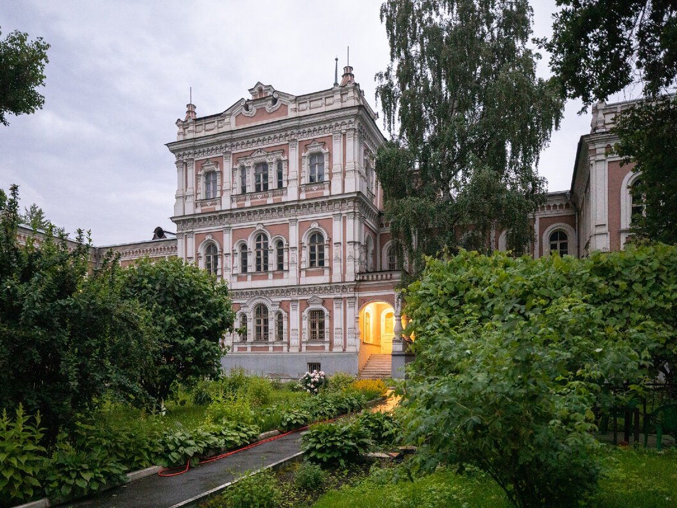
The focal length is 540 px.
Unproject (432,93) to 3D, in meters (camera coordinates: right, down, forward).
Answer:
(4.33, -7.39, 24.91)

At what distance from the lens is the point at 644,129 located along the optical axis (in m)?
11.2

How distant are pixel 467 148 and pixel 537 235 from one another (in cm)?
870

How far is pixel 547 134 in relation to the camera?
23.9m

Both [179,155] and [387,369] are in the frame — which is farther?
[179,155]

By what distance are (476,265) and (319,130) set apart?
22.1 metres

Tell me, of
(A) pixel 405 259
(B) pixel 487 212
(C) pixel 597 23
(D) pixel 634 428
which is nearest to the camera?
(D) pixel 634 428

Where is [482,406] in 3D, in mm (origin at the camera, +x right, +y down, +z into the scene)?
(1205, 1271, 4527)

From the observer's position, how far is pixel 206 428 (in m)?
11.0

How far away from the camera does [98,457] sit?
8.23m

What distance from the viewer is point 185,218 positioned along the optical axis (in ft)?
111

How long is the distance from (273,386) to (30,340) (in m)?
15.8

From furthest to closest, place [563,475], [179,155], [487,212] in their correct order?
[179,155], [487,212], [563,475]

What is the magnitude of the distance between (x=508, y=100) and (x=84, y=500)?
2103 centimetres

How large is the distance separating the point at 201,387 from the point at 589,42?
14.1 m

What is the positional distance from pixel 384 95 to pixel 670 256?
18.5 m

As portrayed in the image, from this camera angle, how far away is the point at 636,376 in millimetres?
5975

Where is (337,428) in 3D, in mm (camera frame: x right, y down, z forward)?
(-23, 3071, 9508)

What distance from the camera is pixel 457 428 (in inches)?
190

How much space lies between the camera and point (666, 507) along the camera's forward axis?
578 cm

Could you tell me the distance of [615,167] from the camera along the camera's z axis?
22.9 metres

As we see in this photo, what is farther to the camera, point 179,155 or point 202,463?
point 179,155

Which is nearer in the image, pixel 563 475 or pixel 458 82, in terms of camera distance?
pixel 563 475
